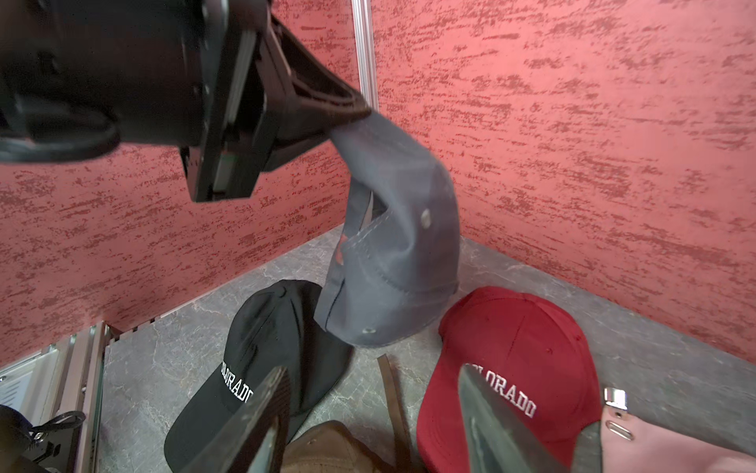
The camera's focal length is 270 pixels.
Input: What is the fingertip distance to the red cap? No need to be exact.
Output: 11 inches
